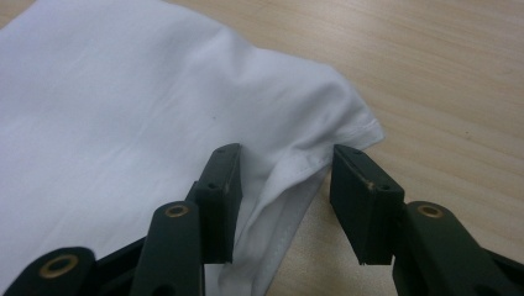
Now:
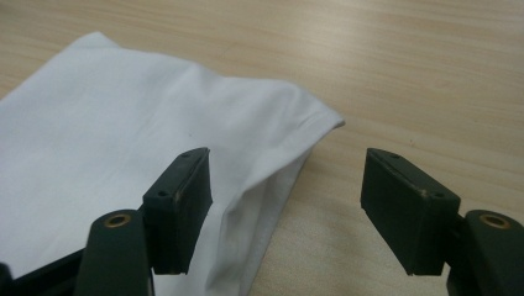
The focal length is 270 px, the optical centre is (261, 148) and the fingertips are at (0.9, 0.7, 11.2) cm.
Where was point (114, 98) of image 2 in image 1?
[126, 57]
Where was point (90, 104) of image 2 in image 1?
[97, 61]
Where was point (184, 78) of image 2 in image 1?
[213, 44]
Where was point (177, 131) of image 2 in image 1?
[199, 110]
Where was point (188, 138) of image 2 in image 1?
[212, 120]
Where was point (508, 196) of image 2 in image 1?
out of view
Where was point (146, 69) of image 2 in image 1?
[168, 26]
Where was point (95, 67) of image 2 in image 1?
[104, 15]
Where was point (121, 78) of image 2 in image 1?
[136, 33]
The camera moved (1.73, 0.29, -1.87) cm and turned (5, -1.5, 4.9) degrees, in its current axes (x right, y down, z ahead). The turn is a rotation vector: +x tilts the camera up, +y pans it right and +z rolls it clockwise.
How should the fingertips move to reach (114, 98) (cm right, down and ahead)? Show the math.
Match in image 1: (126, 57)
Lens distortion: small
Corrected for the turn = (126, 57) rotated by (-5, 1.5, -4.9) degrees = (132, 95)
Disparity in x = 132 - 114 = 18 px
Pixels from centre = 132 - 261 = -129 px
Depth = (focal length · move right - pixels from centre · move ahead) / disparity = (270 · 1.73 - (-129) · (-1.87)) / 18 = (467.1 - 241.23) / 18 = 225.87 / 18 = 12.5 cm
Right of the camera = (x - centre x) · depth / focal length = (114 - 261) · 12.5 / 270 = -6.8 cm
Down from the camera = (y - centre y) · depth / focal length = (98 - 148) · 12.5 / 270 = -2.3 cm
Offset = (right, down, depth) - fingertips = (-6.8, -2.3, 12.5) - (0.9, 0.7, 11.2) = (-7.7, -3.0, 1.3) cm
Between the fingers? no
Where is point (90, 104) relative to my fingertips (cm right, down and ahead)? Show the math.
Match in image 1: (97, 61)
Lens distortion: small
Corrected for the turn = (97, 61) rotated by (-5, 1.5, -4.9) degrees = (104, 101)
Disparity in x = 104 - 90 = 14 px
Pixels from centre = 104 - 261 = -157 px
Depth = (focal length · move right - pixels from centre · move ahead) / disparity = (270 · 1.73 - (-157) · (-1.87)) / 14 = (467.1 - 293.59) / 14 = 173.51 / 14 = 12.4 cm
Right of the camera = (x - centre x) · depth / focal length = (90 - 261) · 12.4 / 270 = -7.9 cm
Down from the camera = (y - centre y) · depth / focal length = (104 - 148) · 12.4 / 270 = -2.0 cm
Offset = (right, down, depth) - fingertips = (-7.9, -2.0, 12.4) - (0.9, 0.7, 11.2) = (-8.8, -2.7, 1.2) cm
Between the fingers? no
